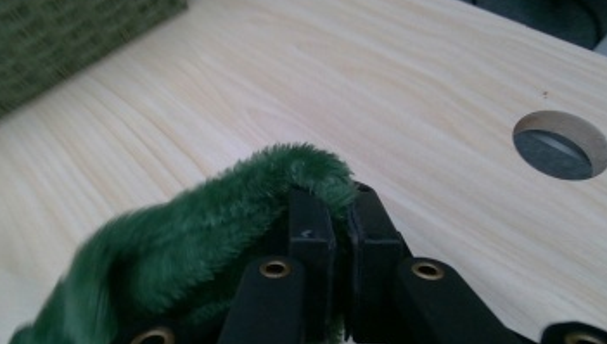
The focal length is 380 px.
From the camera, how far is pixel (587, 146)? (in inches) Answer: Around 8.8 inches.
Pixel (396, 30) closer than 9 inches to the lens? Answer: No.
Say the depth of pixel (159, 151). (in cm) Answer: Around 23.6 centimetres.
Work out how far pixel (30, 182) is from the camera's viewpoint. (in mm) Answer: Around 230 millimetres.
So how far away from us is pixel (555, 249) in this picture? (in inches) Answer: Around 7.2 inches.
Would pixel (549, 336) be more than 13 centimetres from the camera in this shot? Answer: No.
